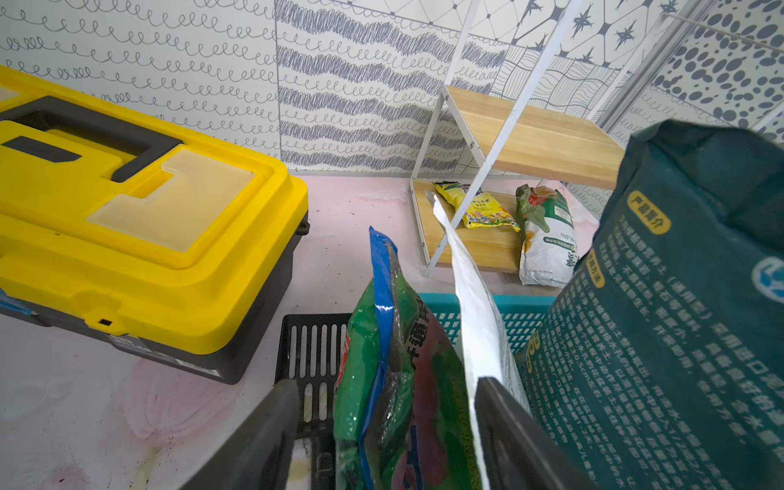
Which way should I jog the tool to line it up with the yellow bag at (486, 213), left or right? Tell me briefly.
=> I'd say right.
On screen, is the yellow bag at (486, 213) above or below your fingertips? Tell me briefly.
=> The yellow bag at (486, 213) appears above the fingertips in the photo.
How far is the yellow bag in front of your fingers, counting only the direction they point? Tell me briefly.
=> 39.1 cm forward.
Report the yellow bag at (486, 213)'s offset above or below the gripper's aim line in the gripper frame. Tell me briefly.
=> Move the gripper 9.3 cm down.
